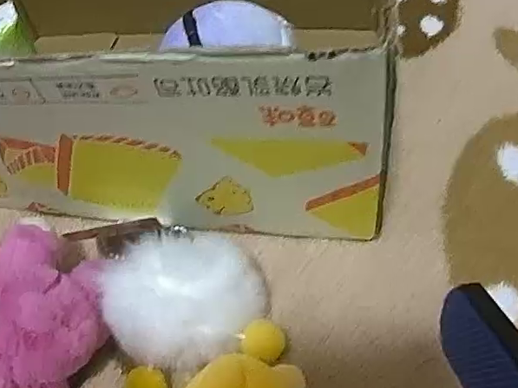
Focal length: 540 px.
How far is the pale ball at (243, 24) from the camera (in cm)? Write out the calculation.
Real size ~ 6.1 cm
Endpoints: (171, 25), (289, 24)
Apparent size = sqrt((289 - 171)**2 + (25 - 24)**2) = 118 px
Distance = focal length * real size / apparent size = 540 * 6.1 / 118 = 27.9 cm
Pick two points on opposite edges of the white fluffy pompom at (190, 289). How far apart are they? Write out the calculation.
Real size ~ 6.1 cm
Endpoints: (114, 341), (245, 253)
Apparent size = sqrt((245 - 114)**2 + (341 - 253)**2) = 158 px
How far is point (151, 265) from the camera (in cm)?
19.4
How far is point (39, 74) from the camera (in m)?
0.18
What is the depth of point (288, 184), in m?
0.20
